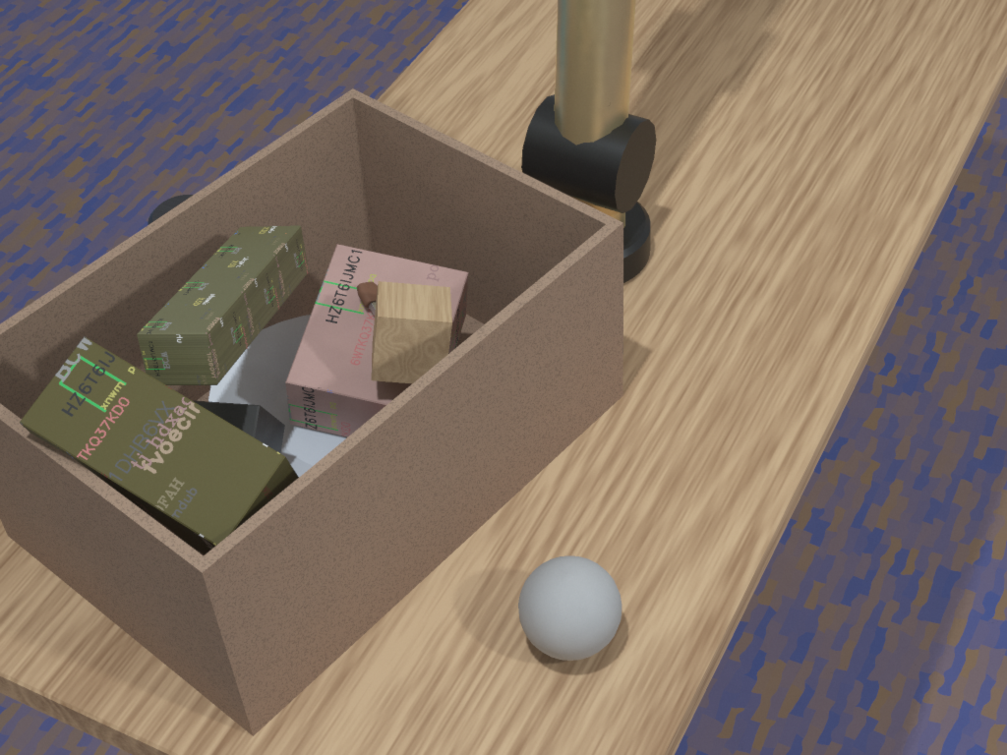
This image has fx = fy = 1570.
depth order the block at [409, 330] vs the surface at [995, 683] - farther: The surface at [995, 683]
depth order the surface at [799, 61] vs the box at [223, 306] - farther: The surface at [799, 61]
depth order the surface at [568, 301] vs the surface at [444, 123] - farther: The surface at [444, 123]
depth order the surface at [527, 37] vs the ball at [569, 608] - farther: The surface at [527, 37]
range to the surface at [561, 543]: 109 cm
